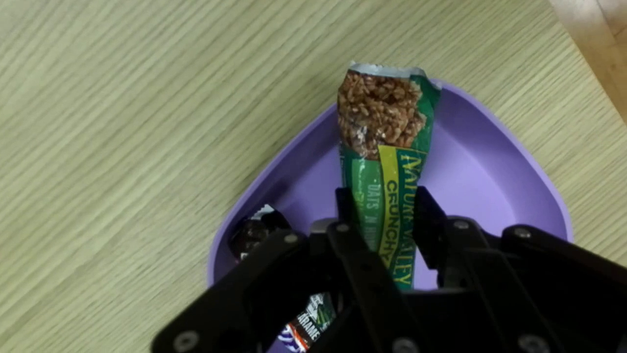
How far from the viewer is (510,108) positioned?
0.717 ft

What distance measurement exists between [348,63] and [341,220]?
102mm

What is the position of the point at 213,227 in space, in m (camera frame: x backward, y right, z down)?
(-0.208, -0.059, 0.029)

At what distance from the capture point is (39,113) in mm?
185

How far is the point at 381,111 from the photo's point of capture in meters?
0.152

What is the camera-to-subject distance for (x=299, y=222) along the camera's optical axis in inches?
8.35

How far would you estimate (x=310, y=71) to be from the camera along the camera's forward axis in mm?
198

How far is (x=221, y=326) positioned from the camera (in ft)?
0.279

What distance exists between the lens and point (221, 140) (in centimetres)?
19.9

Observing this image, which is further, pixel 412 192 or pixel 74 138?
pixel 74 138

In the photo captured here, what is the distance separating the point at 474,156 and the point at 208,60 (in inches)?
6.47

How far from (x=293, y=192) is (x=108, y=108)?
0.108m

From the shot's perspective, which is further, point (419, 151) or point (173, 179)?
point (173, 179)

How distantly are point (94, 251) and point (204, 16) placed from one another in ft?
0.468

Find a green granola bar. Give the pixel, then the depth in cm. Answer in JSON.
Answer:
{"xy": [381, 113], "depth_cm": 15.2}

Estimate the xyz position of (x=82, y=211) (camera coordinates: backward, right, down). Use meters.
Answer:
(-0.197, -0.128, 0.019)

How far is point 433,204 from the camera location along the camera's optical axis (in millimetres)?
149

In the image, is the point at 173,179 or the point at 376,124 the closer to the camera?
the point at 376,124
